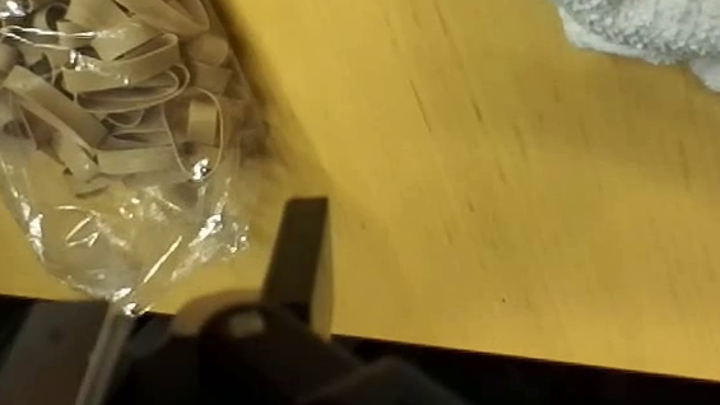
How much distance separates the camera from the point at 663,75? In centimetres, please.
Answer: Approx. 37 centimetres.
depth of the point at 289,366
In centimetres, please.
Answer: Approx. 10 centimetres.
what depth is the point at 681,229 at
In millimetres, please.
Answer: Approx. 411 millimetres.
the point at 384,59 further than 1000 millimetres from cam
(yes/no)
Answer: No.
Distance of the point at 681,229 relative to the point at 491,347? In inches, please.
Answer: Approx. 6 inches.
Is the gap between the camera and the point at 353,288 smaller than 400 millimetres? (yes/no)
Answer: No.
